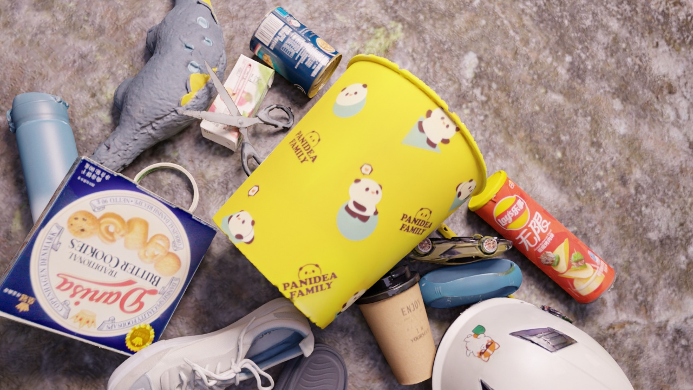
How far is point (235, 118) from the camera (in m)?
0.641
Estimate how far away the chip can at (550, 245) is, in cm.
70.9
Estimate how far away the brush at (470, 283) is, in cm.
66.8
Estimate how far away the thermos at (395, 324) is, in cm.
64.4
